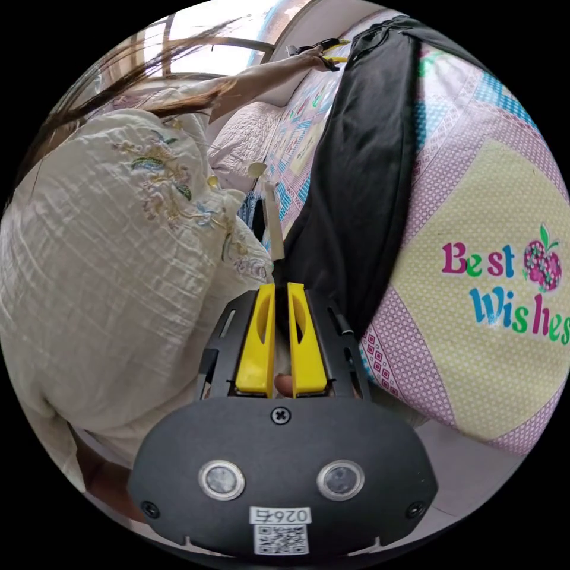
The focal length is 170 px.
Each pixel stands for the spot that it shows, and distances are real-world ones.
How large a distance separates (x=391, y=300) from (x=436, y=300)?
37mm

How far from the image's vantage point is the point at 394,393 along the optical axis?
96 mm

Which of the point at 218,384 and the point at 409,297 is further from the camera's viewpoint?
the point at 409,297

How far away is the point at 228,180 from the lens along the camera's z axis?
129.0 centimetres

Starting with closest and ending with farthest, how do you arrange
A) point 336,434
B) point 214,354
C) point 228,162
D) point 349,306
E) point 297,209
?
point 336,434 → point 214,354 → point 349,306 → point 297,209 → point 228,162

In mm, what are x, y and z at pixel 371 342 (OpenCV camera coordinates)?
(71, 45, 126)

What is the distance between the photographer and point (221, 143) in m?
1.080

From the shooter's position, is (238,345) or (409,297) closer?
(238,345)

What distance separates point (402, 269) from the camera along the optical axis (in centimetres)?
11.1

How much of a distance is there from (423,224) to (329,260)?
10.4 cm

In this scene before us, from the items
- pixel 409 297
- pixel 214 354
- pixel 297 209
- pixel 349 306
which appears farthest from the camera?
pixel 297 209

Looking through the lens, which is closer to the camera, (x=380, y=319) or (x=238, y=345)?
(x=238, y=345)

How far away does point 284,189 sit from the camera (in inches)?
17.41

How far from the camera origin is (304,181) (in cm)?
31.3

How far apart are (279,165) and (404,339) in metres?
0.755

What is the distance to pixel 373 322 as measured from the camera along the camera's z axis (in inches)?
5.07

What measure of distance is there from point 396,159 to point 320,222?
12.1 cm

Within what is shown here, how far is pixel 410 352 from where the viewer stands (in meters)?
0.093

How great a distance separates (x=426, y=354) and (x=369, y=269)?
0.082m

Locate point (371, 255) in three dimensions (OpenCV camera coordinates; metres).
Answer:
(0.073, -0.029, 0.132)

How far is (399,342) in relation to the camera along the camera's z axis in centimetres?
10.3

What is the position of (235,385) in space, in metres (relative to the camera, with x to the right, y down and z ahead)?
(-0.022, 0.040, 0.061)
